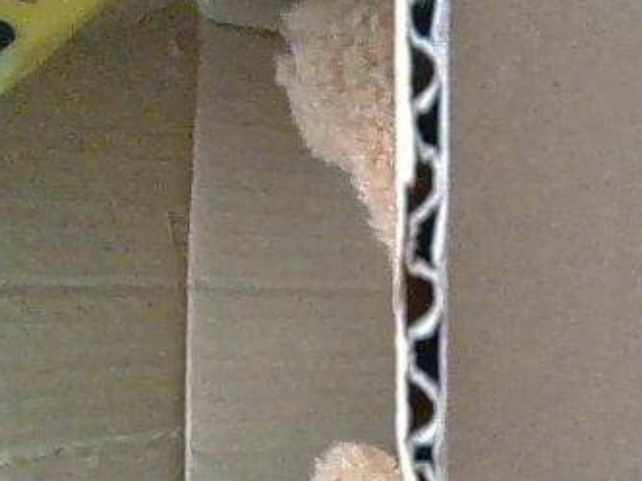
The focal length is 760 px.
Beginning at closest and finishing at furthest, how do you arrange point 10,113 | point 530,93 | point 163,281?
1. point 530,93
2. point 10,113
3. point 163,281

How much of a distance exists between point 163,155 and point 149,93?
1.7 cm

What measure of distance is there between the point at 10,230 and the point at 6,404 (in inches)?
1.74

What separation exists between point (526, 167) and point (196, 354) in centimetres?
13.3

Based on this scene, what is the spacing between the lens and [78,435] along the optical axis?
0.689ft

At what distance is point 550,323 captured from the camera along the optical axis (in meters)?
0.124

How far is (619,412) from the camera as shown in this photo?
0.132 m

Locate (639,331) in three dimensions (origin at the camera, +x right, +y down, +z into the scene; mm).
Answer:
(60, 17, 135)

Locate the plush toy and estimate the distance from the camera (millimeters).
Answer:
[345, 80], 185 millimeters

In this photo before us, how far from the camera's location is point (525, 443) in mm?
120

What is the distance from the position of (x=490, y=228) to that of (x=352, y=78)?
77 millimetres

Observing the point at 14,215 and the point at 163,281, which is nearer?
the point at 14,215

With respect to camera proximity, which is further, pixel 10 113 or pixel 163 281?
pixel 163 281

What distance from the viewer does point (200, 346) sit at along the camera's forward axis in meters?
0.226

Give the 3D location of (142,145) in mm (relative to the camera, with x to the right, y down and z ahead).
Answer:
(-48, -25, 215)

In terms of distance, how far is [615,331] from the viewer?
5.19 inches

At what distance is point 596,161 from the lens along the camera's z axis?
130 mm

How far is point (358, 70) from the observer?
0.597 feet
